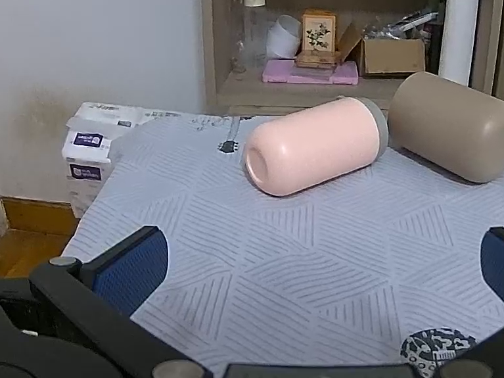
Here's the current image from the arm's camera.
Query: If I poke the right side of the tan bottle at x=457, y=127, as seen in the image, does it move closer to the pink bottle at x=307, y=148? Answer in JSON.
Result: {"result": "yes"}
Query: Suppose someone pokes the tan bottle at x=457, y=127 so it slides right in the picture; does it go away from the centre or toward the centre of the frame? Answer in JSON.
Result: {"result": "away from the centre"}
